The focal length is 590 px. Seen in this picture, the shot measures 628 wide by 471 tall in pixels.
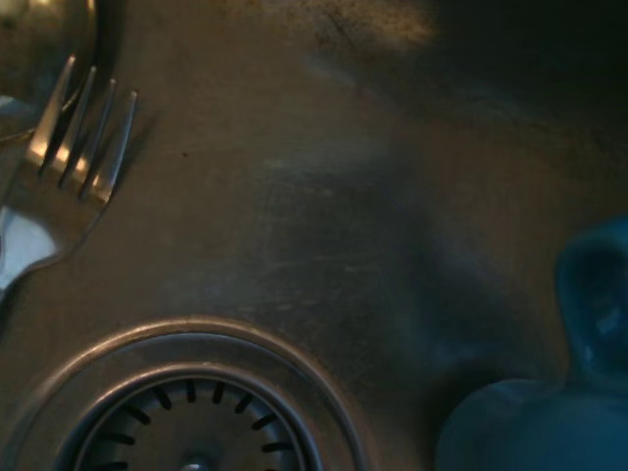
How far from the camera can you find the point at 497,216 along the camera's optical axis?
214 mm

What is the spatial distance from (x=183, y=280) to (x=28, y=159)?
0.065 metres

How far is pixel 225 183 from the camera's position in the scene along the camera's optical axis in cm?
20.7

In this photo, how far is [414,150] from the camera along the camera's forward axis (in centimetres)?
21.2

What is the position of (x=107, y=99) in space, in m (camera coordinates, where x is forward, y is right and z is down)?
(0.202, -0.073, -0.048)

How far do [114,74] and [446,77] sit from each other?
4.57 inches

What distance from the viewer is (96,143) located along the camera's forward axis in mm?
203

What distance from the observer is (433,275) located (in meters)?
0.212

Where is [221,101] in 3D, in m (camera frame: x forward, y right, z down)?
(0.207, -0.036, -0.048)

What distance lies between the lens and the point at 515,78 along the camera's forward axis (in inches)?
8.48

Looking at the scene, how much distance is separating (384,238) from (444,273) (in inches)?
0.98

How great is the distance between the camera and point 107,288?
20.3cm

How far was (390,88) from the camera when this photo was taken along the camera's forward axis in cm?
21.1

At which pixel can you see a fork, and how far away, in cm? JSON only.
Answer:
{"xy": [74, 162], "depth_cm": 20.2}

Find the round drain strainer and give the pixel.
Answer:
(191,413)

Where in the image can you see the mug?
(559, 393)

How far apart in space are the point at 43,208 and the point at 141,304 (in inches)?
1.80
